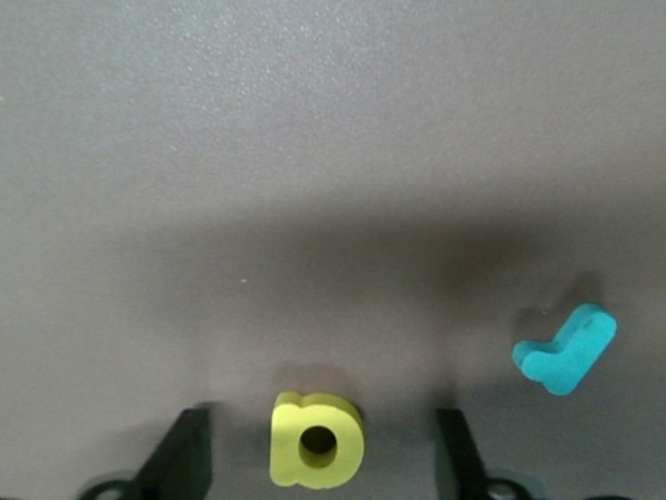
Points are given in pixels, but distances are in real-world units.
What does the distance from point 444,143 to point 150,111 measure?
0.247 feet

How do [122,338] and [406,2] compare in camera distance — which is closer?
[406,2]

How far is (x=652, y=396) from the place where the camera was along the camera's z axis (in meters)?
0.155

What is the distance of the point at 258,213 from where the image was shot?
149 mm

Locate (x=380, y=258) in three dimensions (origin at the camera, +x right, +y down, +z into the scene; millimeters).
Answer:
(12, 2, 150)

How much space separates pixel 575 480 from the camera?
6.34 inches

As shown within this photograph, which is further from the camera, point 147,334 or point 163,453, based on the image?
point 147,334

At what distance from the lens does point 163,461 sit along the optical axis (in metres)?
0.132

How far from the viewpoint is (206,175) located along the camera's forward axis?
14.8 centimetres

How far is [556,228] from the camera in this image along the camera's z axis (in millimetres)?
147

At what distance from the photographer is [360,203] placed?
148 mm

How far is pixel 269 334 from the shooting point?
6.14 inches

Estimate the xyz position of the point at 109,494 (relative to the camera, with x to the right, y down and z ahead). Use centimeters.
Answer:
(-4.4, 4.8, 11.6)

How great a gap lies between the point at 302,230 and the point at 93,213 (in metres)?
0.055

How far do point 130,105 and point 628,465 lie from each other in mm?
167

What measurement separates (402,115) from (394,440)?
8.9cm

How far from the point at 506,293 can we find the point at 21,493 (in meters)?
0.148

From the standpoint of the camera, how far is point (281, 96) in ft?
0.469

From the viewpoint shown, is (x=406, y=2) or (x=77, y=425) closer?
(x=406, y=2)

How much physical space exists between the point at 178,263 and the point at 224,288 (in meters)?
0.014

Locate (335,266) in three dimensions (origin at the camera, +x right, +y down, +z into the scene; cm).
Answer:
(0.1, 0.4, 15.1)
